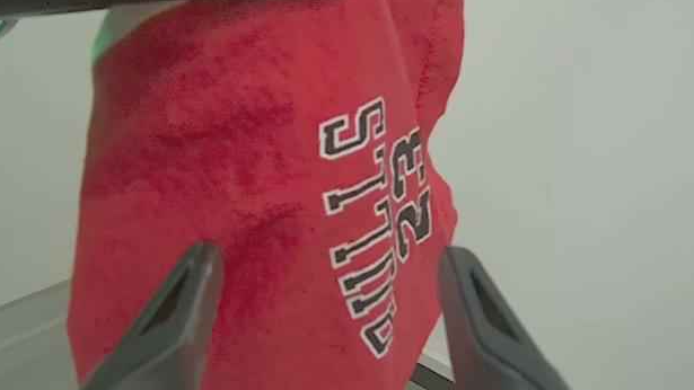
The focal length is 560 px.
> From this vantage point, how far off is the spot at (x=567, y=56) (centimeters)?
approx. 63.3 centimeters
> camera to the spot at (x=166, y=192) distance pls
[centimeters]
approx. 12.0 centimeters
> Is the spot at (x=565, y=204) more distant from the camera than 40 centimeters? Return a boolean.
true
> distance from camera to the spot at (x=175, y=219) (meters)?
approx. 0.121 meters
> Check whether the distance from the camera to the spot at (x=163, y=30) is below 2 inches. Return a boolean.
false
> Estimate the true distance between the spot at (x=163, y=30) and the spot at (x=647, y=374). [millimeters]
approx. 717 millimeters
